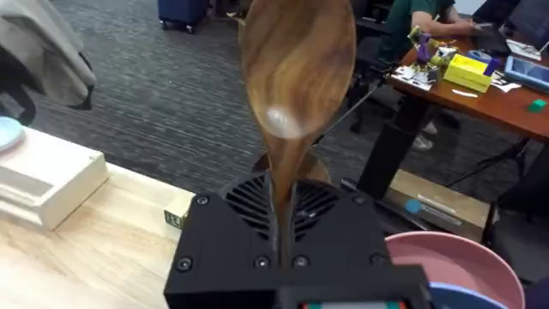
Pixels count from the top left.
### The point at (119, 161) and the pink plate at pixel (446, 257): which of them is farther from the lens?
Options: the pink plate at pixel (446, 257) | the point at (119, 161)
the point at (119, 161)

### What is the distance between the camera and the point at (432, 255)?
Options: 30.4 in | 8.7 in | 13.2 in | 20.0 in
13.2 in

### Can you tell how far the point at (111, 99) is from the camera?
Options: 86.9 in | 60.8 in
86.9 in

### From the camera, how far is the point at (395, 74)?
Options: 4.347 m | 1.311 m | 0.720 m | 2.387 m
1.311 m

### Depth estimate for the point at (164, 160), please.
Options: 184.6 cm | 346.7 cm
184.6 cm

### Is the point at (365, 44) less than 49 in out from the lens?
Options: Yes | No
No

